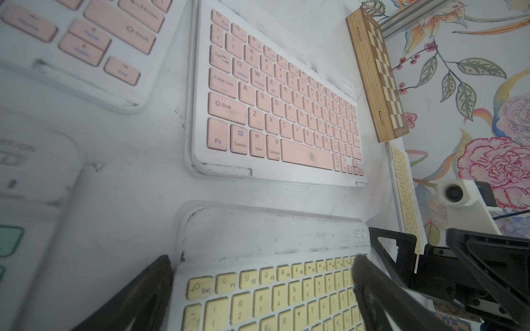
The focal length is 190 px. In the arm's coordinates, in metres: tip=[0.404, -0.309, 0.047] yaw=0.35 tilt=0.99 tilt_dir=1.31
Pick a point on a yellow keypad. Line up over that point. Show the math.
Yellow keypad: pixel (199, 285)
Spot straight below the gripper: (235, 258)
Error right in the image ~ -0.021 m
Error up in the image ~ -0.010 m
Image right, in the arm's axes = (cos(yaw), sin(yaw)) = (cos(0.35), sin(0.35)) = (0.939, 0.343)
Image up, in the arm's axes = (-sin(yaw), cos(yaw)) = (-0.343, 0.939)
Move = error right * image right + error up * image up = -0.021 * (0.939, 0.343) + (-0.010) * (-0.343, 0.939) = (-0.016, -0.017) m
Target = tip + move = (0.404, -0.309) + (-0.016, -0.017) = (0.388, -0.326) m
Distance to move = sqrt((-0.016)**2 + (-0.017)**2) = 0.023 m
Lined up before the move (within 0.02 m)? 0.023 >= 0.02, so no
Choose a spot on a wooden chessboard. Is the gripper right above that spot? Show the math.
Wooden chessboard: pixel (365, 29)
Spot straight below the gripper: (235, 258)
Error right in the image ~ 0.251 m
Error up in the image ~ 0.340 m
Image right, in the arm's axes = (cos(yaw), sin(yaw)) = (cos(0.35), sin(0.35)) = (0.939, 0.343)
Image up, in the arm's axes = (-sin(yaw), cos(yaw)) = (-0.343, 0.939)
Move = error right * image right + error up * image up = 0.251 * (0.939, 0.343) + 0.340 * (-0.343, 0.939) = (0.119, 0.405) m
Target = tip + move = (0.404, -0.309) + (0.119, 0.405) = (0.523, 0.096) m
Distance to move = sqrt(0.119**2 + 0.405**2) = 0.422 m
Lined up (within 0.02 m)? 0.422 >= 0.02, so no
